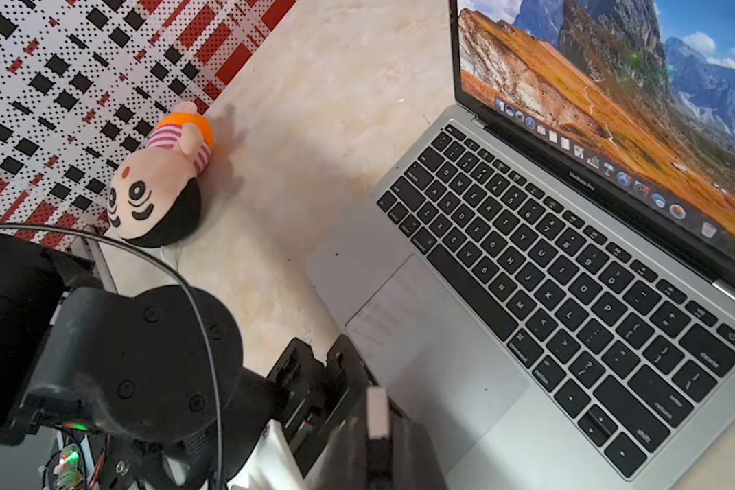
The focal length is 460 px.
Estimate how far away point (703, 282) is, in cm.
28.7
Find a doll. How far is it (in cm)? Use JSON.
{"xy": [162, 182], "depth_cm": 53.4}
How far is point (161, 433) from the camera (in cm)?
19.1
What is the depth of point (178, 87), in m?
0.732
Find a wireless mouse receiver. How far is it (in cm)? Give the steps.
Position in the image: (375, 412)
Endpoints: (377, 386), (379, 438)
Apparent span = √((379 - 377)² + (438 - 386)²) = 52 px
Physical span ≈ 1.1 cm
Distance = focal length × physical span / apparent span = 460 × 1.1 / 52 = 9.7 cm
